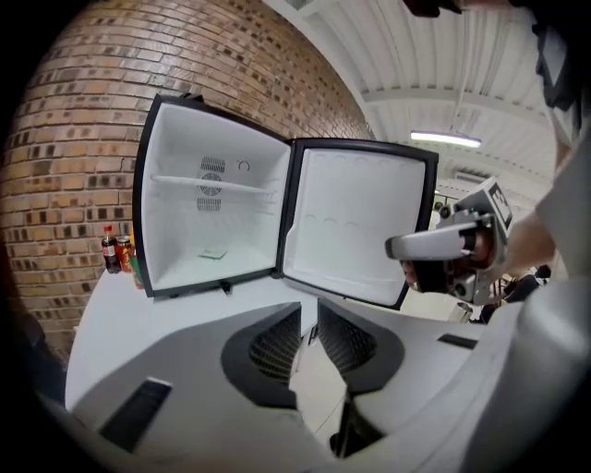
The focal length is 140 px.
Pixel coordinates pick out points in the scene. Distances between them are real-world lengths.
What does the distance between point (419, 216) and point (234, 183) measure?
608 mm

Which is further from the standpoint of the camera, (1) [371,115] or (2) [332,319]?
(1) [371,115]

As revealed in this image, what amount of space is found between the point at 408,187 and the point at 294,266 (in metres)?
0.382

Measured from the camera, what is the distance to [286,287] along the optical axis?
43.4 cm

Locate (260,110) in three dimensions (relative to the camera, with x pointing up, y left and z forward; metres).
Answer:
(0.658, 0.233, 0.592)

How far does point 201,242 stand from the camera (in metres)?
0.446

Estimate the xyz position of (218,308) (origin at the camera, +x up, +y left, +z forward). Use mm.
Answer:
(-188, 213, 290)

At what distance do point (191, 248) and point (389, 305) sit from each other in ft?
2.097

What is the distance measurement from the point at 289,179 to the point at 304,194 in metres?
0.069

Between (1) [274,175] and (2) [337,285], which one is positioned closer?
(2) [337,285]

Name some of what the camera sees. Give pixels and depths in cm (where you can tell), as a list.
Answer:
- white desk (121, 323)
- small flat card (213, 253): 43.7 cm
- open white fridge (184, 222): 38.9 cm
- brick wall (83, 139)

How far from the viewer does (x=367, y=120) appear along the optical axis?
1600mm

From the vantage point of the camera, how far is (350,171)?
0.342 meters

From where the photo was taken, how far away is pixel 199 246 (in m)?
0.442

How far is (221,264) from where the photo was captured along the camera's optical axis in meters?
0.395

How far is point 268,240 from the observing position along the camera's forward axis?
48.2cm

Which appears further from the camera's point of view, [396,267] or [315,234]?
[315,234]

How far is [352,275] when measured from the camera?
1.179ft
